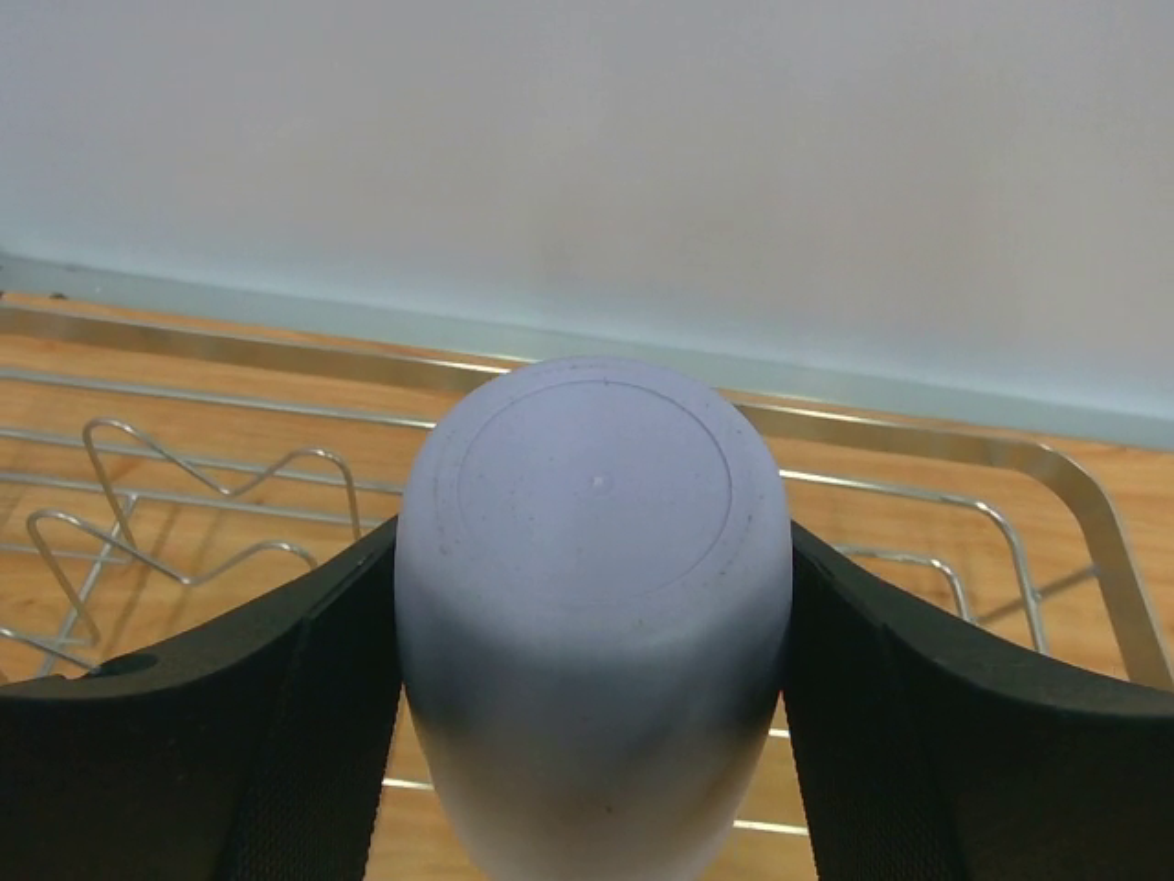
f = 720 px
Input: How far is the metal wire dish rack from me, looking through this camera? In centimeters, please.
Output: 30.1 centimetres
